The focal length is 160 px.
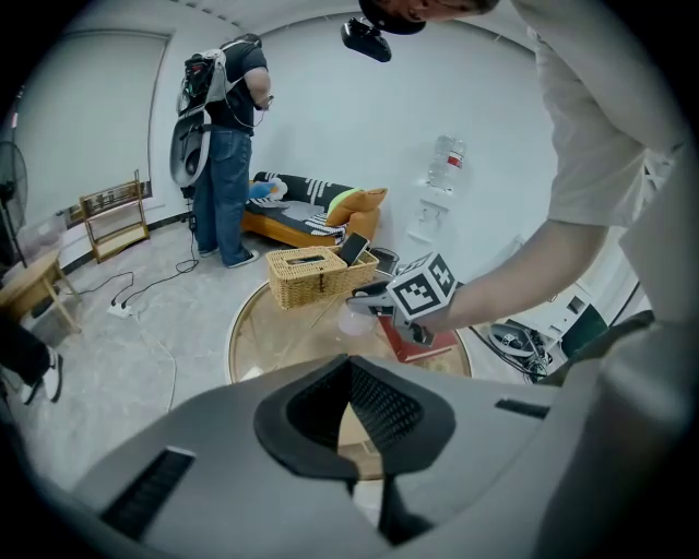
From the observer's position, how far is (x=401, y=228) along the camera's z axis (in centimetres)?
167.6

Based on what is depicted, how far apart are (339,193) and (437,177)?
95.9 centimetres

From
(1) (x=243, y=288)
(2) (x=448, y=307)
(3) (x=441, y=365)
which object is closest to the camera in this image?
(2) (x=448, y=307)

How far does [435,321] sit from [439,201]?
1.312 meters

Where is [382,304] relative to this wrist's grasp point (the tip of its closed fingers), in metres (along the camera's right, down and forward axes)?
(0.051, -0.005, 0.170)

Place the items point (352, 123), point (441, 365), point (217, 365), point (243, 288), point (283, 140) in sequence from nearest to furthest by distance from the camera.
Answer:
point (441, 365)
point (217, 365)
point (243, 288)
point (352, 123)
point (283, 140)

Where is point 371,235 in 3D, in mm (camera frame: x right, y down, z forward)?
(233, -416, 1616)

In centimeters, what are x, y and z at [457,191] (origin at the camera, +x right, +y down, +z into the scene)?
(104.8, -82.3, 131.9)

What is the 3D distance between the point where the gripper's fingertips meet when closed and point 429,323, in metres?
0.195

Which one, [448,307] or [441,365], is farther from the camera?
[441,365]

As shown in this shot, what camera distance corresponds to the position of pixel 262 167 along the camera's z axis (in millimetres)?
1786

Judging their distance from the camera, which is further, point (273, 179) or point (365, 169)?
point (273, 179)

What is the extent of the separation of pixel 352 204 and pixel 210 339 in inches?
45.06

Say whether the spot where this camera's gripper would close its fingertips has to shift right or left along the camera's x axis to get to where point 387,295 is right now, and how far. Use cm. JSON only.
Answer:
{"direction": "right", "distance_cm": 5.9}

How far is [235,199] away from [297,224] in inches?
18.85

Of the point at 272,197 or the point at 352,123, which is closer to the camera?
the point at 352,123

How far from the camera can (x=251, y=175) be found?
6.156ft

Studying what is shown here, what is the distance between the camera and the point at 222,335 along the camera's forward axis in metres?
0.710

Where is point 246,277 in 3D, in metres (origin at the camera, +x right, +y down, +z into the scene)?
(-0.753, 0.010, 1.097)

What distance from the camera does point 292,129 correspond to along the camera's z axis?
4.791ft

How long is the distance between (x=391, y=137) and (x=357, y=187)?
0.608m

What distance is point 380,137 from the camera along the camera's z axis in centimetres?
129.7

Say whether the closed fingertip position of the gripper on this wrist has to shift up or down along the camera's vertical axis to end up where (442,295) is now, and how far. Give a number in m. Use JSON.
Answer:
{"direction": "up", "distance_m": 0.028}

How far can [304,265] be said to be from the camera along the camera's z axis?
0.364 metres

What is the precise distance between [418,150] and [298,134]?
1.315 metres

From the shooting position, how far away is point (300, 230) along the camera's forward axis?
1184 mm

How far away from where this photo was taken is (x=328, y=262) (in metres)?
0.401
